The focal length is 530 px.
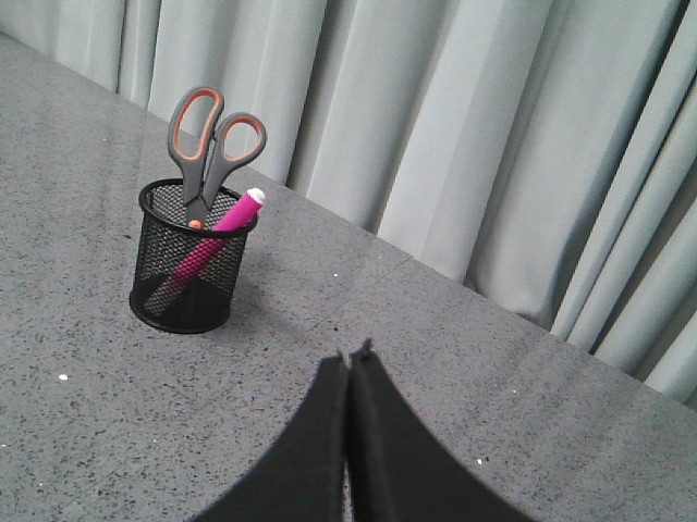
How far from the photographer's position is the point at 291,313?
495 millimetres

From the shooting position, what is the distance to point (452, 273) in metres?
0.67

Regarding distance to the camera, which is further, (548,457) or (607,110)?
(607,110)

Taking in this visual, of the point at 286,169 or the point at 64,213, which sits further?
the point at 286,169

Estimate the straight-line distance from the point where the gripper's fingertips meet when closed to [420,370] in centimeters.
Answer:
37.8

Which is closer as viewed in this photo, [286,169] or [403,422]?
[403,422]

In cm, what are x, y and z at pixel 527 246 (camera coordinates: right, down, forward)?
(20.8, -0.4, 63.5)

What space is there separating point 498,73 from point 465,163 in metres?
0.10

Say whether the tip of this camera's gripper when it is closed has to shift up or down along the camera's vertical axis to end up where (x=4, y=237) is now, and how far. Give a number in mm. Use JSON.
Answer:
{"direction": "up", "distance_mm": 42}

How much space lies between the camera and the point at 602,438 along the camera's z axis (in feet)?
1.57

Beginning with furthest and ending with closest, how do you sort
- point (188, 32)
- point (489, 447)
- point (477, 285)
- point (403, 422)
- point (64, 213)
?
point (188, 32) → point (477, 285) → point (64, 213) → point (489, 447) → point (403, 422)

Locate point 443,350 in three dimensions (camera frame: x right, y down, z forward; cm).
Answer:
(8.9, 9.9, 52.0)

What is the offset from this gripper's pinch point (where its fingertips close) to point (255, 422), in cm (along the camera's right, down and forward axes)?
(-6.8, 8.7, 25.1)

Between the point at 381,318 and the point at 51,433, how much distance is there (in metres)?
0.30

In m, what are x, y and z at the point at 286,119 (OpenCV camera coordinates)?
(-0.089, -0.177, 0.724)

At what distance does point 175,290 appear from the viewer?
1.338 feet

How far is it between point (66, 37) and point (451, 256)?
73.5cm

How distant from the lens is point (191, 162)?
0.43 metres

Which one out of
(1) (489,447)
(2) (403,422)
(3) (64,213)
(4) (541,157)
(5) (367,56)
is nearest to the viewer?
(2) (403,422)

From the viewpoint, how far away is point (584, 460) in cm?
44.5

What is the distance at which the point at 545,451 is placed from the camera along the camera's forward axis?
43.7cm

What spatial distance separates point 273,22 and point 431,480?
2.295ft

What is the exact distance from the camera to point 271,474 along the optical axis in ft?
0.23

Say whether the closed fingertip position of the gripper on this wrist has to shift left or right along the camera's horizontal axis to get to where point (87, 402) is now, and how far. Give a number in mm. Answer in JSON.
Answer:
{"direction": "left", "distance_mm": 168}

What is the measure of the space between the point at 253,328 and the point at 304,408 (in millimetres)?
379

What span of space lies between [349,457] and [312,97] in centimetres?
69.1

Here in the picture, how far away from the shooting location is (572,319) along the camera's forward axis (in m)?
0.62
